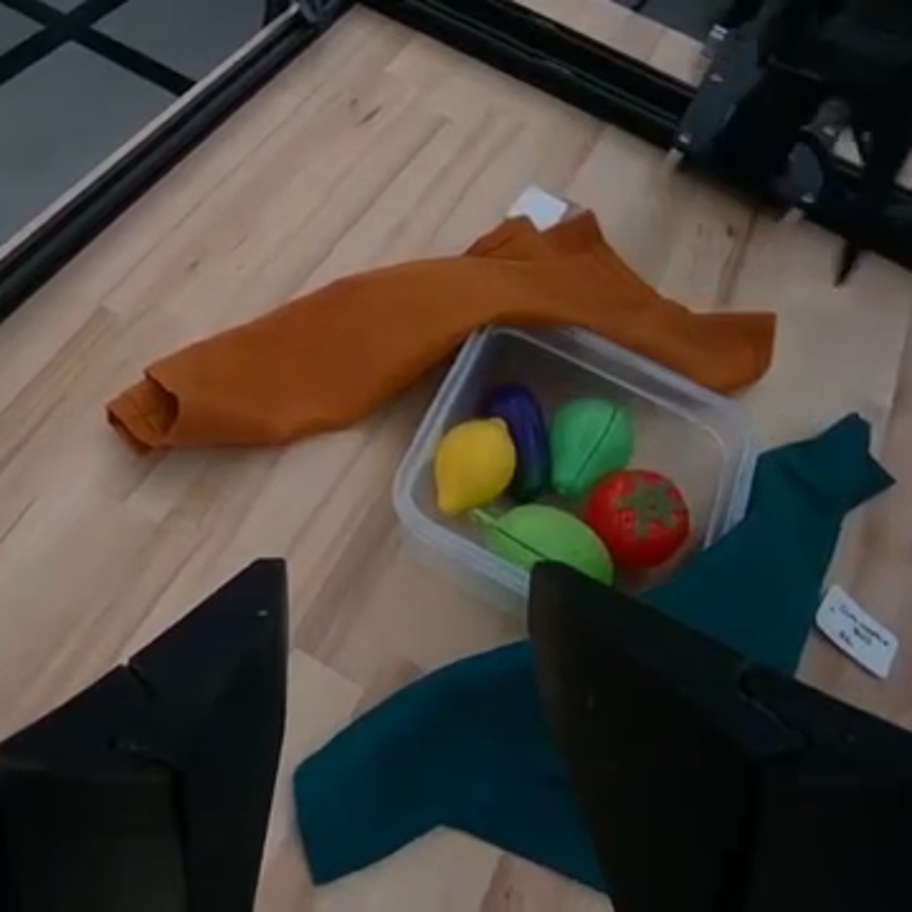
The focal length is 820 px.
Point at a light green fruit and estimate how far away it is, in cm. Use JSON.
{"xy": [530, 533], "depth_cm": 43.1}
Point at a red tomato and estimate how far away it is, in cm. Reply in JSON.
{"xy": [639, 520], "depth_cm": 44.0}
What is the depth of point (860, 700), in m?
0.461
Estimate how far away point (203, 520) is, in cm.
45.3
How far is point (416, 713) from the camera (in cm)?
38.2
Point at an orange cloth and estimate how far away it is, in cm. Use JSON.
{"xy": [277, 381], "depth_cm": 49.4}
